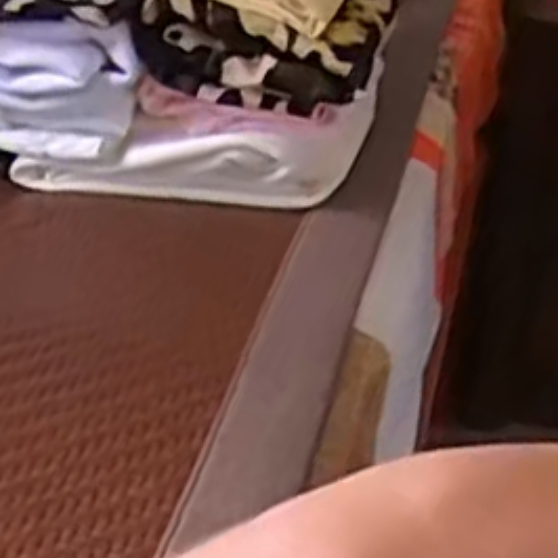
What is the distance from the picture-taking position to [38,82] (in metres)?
0.64

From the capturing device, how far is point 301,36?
60.0 cm

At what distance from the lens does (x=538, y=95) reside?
1.21 meters

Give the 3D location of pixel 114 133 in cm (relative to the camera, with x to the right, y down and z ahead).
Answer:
(-9.0, -7.9, 65.1)

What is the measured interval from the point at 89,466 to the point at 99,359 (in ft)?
0.26

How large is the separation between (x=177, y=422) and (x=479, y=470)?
0.24 m

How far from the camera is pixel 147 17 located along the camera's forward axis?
0.62m

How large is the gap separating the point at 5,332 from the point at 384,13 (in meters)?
0.28

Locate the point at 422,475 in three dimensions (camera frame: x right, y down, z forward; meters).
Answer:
(0.032, 0.044, 0.265)

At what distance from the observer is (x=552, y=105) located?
121.2cm

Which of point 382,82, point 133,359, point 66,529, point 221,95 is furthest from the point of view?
point 382,82

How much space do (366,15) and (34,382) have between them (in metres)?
0.28

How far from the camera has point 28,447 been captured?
47.8cm

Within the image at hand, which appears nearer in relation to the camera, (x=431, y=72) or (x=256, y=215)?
(x=256, y=215)

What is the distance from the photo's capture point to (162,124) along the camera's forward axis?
26.34 inches

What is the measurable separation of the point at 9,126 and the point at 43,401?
21.8 cm

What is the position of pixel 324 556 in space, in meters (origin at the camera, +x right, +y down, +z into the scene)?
(0.009, 0.057, 0.241)

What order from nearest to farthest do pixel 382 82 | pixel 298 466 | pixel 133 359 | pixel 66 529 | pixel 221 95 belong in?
pixel 66 529, pixel 298 466, pixel 133 359, pixel 221 95, pixel 382 82

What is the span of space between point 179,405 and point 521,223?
0.95 meters

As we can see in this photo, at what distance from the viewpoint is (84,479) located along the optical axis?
18.17 inches

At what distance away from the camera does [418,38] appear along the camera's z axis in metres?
0.88

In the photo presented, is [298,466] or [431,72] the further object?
[431,72]

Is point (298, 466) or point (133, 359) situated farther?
point (133, 359)
